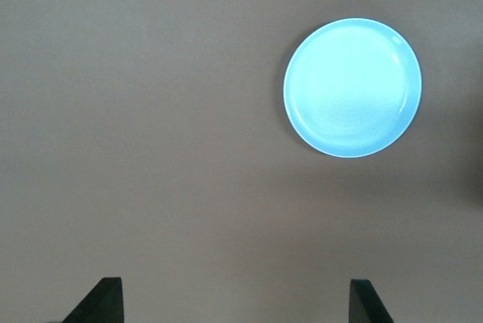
My fingers vs the light blue plate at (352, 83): how far apart, left to right? (in inches) Reply in plain English.
Answer:
From here, 5.4 inches to the right.
Is moving up or moving down in the wrist cam view what aims the gripper at the light blue plate? Reply in plain English.
Answer:
Move the hand up.
How far is it, along the gripper's heading, from the fingertips to the light blue plate? (in inches) Reply in plain English.
Answer:
14.9 inches.
